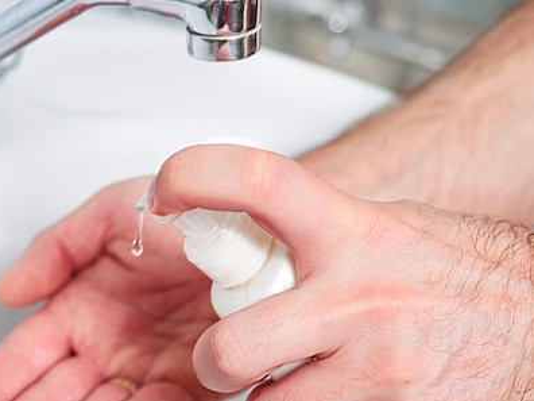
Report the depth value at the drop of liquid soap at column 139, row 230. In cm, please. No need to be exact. around 86 centimeters
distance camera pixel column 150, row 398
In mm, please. around 920 millimeters
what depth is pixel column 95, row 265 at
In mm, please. around 995 millimeters
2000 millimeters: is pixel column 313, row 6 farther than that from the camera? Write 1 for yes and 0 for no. 0
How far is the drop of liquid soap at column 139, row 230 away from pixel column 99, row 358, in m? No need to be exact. around 0.12 meters
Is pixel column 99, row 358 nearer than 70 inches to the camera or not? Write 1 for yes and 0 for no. 1
